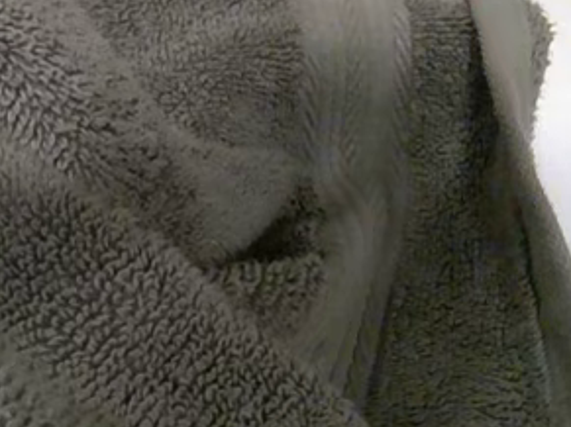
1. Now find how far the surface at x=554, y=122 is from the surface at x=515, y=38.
102 mm
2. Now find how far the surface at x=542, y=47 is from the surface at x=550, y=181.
70 mm
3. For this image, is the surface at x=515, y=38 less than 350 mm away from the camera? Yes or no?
Yes
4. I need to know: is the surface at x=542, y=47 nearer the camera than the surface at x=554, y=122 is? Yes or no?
Yes
